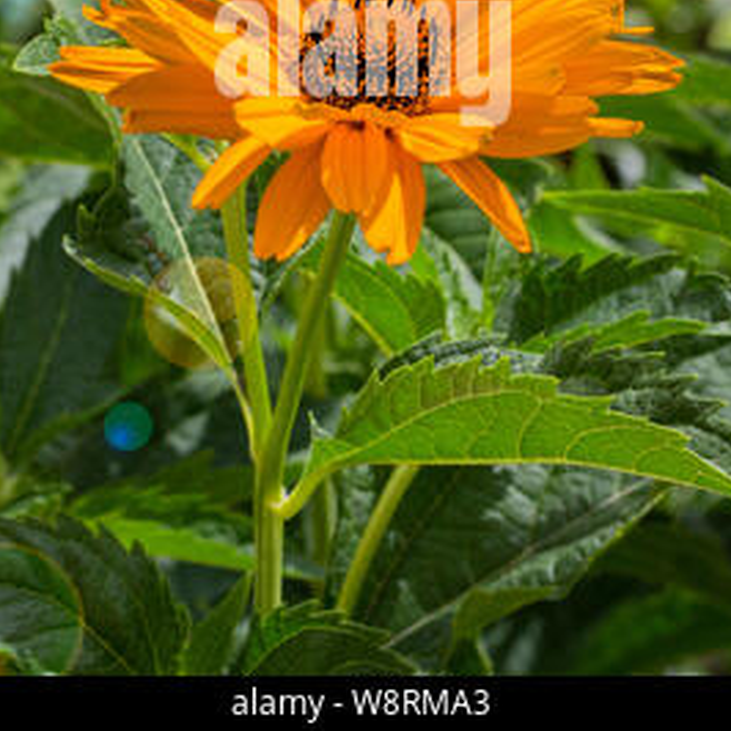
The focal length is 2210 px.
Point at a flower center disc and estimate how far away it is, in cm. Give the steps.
Location: (372, 59)
Endpoints: (300, 67), (438, 53)
Size in pixels = sqrt((438 - 300)**2 + (67 - 53)**2) = 139 px
True size ~ 1.7 cm
Distance = focal length * true size / size in pixels = 2210 * 1.7 / 139 = 27.0 cm
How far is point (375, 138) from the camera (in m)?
0.258
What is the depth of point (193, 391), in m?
0.348
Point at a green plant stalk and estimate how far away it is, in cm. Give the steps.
Location: (287, 421)
Endpoints: (259, 614), (333, 215)
Size in pixels = sqrt((333 - 259)**2 + (614 - 215)**2) = 406 px
True size ~ 5.1 cm
Distance = focal length * true size / size in pixels = 2210 * 5.1 / 406 = 27.8 cm
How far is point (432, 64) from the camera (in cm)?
27.2
